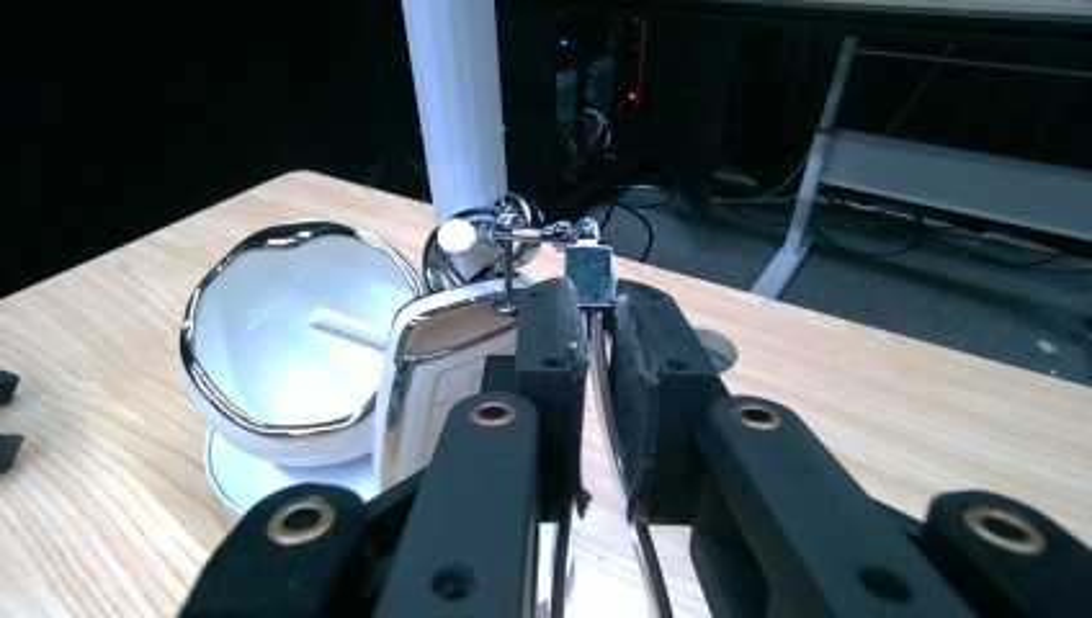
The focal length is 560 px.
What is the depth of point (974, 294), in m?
1.513
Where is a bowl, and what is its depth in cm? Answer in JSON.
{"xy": [276, 336], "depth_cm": 33.2}
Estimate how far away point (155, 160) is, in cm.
107.6
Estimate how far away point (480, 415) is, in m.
0.073
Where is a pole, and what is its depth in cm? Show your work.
Location: (459, 104)
Endpoints: (417, 111), (500, 105)
Span in the image = √((500 − 417)² + (111 − 105)²) = 83 px
Real span ≈ 2.0 cm
Depth = focal length × real span / span in the image = 560 × 2.0 / 83 = 13.5 cm
